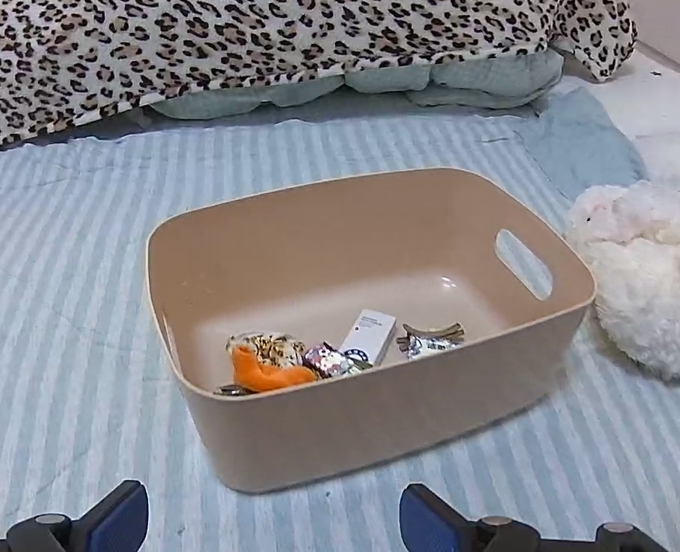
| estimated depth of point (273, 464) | 0.320 m |
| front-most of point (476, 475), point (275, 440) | point (275, 440) |
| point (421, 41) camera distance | 0.764 m |
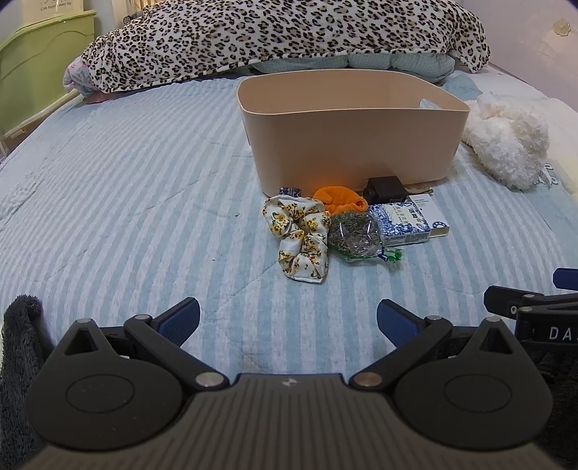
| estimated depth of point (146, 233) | 0.287 m |
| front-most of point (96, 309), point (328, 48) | point (96, 309) |
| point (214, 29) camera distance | 0.594 m |
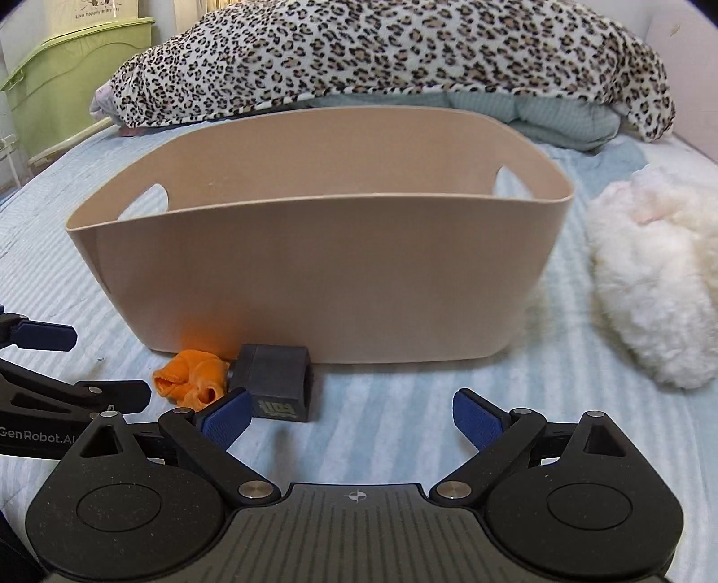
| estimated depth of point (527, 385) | 0.187 m |
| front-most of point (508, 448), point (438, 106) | point (508, 448) |
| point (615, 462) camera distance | 0.055 m |
